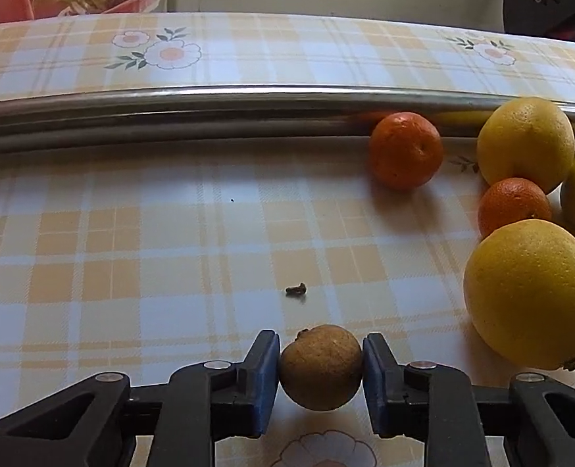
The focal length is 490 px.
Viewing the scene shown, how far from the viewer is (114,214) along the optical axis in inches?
8.51

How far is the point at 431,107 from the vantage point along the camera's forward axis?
0.259 metres

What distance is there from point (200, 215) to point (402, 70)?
0.197 meters

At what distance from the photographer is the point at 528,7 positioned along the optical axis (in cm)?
113.8

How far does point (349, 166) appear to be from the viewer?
0.842ft

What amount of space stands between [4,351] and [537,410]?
0.590 ft

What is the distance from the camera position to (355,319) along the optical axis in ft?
0.649

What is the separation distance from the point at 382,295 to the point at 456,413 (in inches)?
5.00

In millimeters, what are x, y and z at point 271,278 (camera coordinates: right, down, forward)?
(-7, 19, 206)

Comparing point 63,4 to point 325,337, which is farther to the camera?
point 63,4

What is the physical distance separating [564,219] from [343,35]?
215mm

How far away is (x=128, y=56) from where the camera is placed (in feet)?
0.993

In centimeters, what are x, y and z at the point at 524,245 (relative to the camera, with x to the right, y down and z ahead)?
(8.9, 0.5, 17.0)

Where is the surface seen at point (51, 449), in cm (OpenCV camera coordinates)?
(-3.8, 3.4, 6.6)

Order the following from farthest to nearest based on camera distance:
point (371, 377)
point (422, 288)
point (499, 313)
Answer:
1. point (422, 288)
2. point (499, 313)
3. point (371, 377)

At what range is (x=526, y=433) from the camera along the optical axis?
0.077 metres

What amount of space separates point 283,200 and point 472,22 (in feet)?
4.983

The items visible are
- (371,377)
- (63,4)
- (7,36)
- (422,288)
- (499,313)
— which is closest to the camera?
(371,377)

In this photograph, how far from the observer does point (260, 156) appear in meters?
0.252

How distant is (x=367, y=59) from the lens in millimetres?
336

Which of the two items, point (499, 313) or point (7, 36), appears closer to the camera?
point (499, 313)

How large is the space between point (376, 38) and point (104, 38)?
20.8 cm
